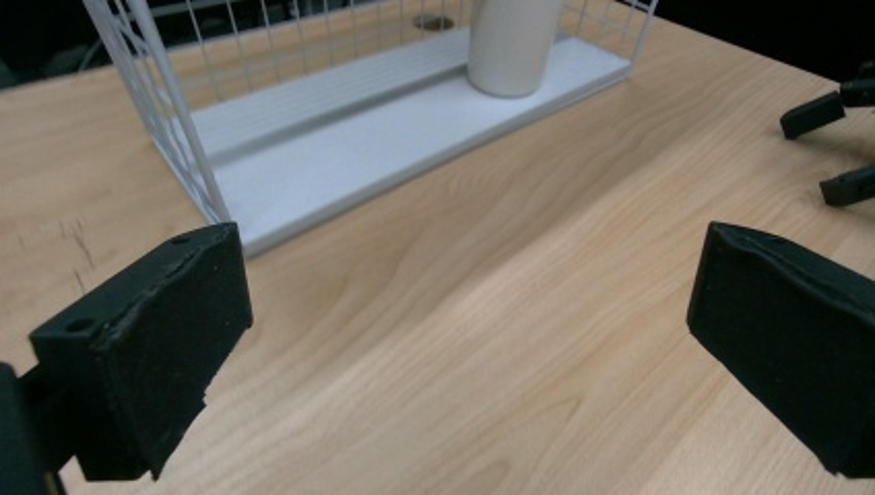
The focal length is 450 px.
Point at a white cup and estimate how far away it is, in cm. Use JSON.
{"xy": [514, 25], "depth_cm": 32.1}
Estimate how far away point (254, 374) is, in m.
0.21
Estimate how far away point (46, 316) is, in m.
0.22
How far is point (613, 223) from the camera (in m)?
0.29
